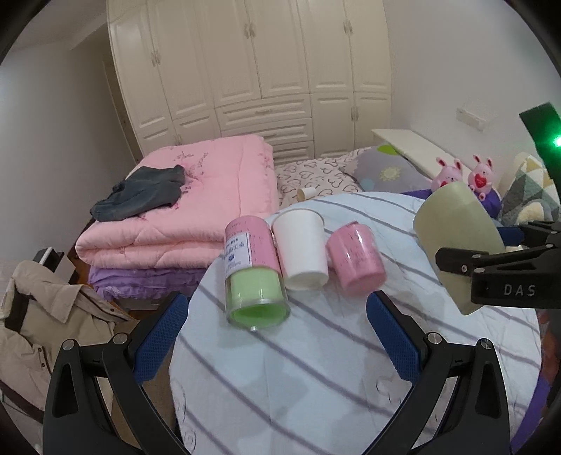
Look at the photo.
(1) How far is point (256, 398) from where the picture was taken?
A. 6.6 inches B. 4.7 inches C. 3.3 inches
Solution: A
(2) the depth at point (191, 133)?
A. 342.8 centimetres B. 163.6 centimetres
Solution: B
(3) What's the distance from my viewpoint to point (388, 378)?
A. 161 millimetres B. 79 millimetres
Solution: A
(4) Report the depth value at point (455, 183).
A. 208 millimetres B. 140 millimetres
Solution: B
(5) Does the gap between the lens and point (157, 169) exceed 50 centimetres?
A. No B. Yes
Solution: B
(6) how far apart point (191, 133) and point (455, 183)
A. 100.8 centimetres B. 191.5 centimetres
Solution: B
